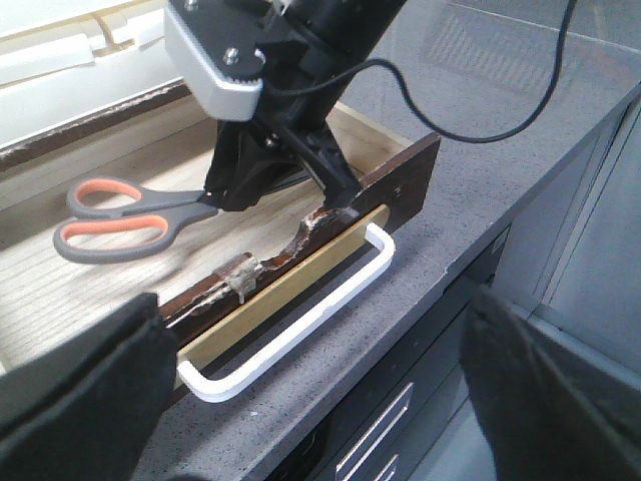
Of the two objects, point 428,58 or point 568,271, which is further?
point 568,271

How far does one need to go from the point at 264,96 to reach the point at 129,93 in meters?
0.14

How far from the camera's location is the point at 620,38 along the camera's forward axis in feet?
2.94

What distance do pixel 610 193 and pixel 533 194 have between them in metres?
0.50

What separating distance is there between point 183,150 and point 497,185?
37.5cm

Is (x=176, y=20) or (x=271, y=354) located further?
(x=271, y=354)

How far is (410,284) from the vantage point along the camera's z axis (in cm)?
49.9

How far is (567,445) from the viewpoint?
94mm

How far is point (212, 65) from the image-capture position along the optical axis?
0.795 ft

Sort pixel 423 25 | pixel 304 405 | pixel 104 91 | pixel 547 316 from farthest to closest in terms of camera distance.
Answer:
pixel 547 316
pixel 423 25
pixel 304 405
pixel 104 91

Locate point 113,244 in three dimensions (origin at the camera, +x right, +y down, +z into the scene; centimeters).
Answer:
(-15.6, 1.9, 37.2)

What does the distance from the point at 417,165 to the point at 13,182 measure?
0.32 metres

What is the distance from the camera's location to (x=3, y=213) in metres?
0.39

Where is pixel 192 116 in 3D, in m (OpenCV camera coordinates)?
(-0.125, -0.099, 0.480)

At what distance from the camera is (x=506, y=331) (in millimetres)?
113

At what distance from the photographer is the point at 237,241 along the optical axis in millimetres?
382

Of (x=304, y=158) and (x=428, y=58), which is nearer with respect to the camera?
(x=304, y=158)

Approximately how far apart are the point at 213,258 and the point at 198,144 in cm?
14.3

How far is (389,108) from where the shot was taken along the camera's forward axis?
0.74 metres

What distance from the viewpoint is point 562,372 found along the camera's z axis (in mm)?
96

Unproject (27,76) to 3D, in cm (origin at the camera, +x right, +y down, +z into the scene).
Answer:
(-18.1, -8.7, 30.6)

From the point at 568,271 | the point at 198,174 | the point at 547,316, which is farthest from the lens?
the point at 547,316

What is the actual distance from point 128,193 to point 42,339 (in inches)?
4.29
